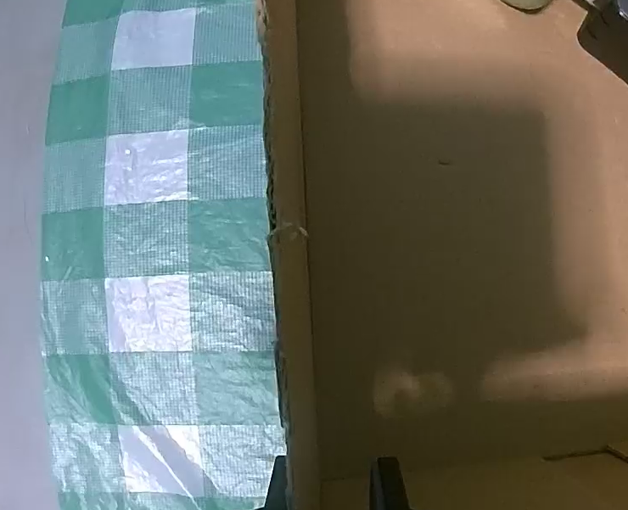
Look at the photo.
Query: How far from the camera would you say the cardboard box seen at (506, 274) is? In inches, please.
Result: 7.6
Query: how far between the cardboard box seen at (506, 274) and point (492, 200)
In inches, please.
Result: 1.2
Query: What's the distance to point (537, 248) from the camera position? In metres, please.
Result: 0.194
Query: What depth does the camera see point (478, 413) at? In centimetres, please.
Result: 18.9
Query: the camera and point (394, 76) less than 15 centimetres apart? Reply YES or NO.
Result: NO
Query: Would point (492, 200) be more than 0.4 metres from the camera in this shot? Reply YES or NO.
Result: NO
